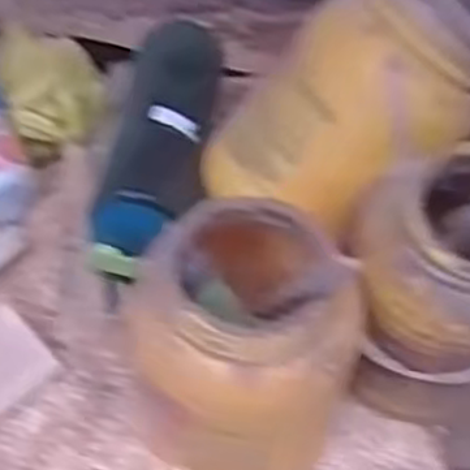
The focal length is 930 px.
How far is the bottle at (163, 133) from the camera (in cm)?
83.2
